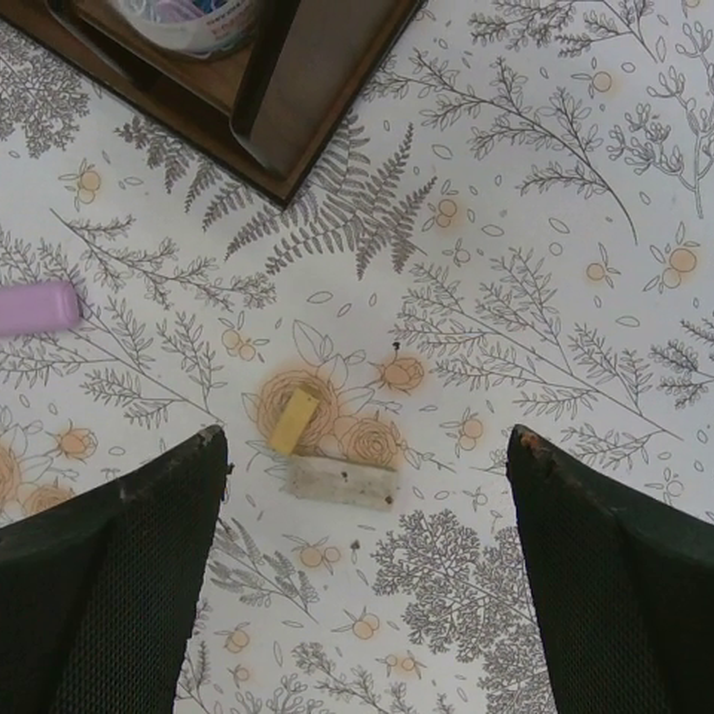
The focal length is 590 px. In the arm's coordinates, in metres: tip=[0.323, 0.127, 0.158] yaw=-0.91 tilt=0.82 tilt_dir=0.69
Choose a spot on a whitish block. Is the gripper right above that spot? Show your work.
Whitish block: at (319, 479)
Spot straight below the gripper: (380, 386)
Error right in the image ≈ -0.030 m
Error up in the image ≈ -0.045 m
Image right, in the arm's axes = (cos(yaw), sin(yaw)) = (cos(-0.91), sin(-0.91)) = (0.614, -0.790)
Image up, in the arm's axes = (-sin(yaw), cos(yaw)) = (0.790, 0.614)
Move = error right × image right + error up × image up = -0.030 × (0.614, -0.790) + (-0.045) × (0.790, 0.614) = (-0.054, -0.004) m
Target = tip + move = (0.323, 0.127) + (-0.054, -0.004) = (0.269, 0.123) m
Distance to move = √((-0.054)² + (-0.004)²) = 0.054 m
Lined up (within 0.02 m)? 0.054 ≥ 0.02, so no
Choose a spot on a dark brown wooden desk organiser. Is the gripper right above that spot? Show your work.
Dark brown wooden desk organiser: at (262, 107)
Spot straight below the gripper: (380, 386)
Error right in the image ≈ -0.037 m
Error up in the image ≈ 0.102 m
Image right, in the arm's axes = (cos(yaw), sin(yaw)) = (cos(-0.91), sin(-0.91)) = (0.614, -0.790)
Image up, in the arm's axes = (-sin(yaw), cos(yaw)) = (0.790, 0.614)
Move = error right × image right + error up × image up = -0.037 × (0.614, -0.790) + 0.102 × (0.790, 0.614) = (0.058, 0.092) m
Target = tip + move = (0.323, 0.127) + (0.058, 0.092) = (0.381, 0.219) m
Distance to move = √(0.058² + 0.092²) = 0.109 m
Lined up (within 0.02 m)? 0.109 ≥ 0.02, so no
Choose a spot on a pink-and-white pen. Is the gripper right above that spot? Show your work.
Pink-and-white pen: at (37, 308)
Spot straight below the gripper: (380, 386)
Error right in the image ≈ -0.164 m
Error up in the image ≈ 0.039 m
Image right, in the arm's axes = (cos(yaw), sin(yaw)) = (cos(-0.91), sin(-0.91)) = (0.614, -0.790)
Image up, in the arm's axes = (-sin(yaw), cos(yaw)) = (0.790, 0.614)
Move = error right × image right + error up × image up = -0.164 × (0.614, -0.790) + 0.039 × (0.790, 0.614) = (-0.070, 0.154) m
Target = tip + move = (0.323, 0.127) + (-0.070, 0.154) = (0.253, 0.281) m
Distance to move = √((-0.070)² + 0.154²) = 0.169 m
Lined up (within 0.02 m)? 0.169 ≥ 0.02, so no
